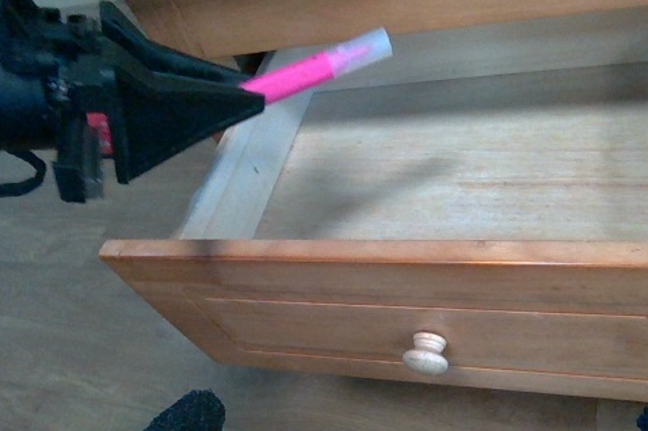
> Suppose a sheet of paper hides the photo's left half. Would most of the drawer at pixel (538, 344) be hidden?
no
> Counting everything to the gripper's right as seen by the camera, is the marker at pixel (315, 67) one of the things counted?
no
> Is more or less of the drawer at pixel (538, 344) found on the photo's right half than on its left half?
more
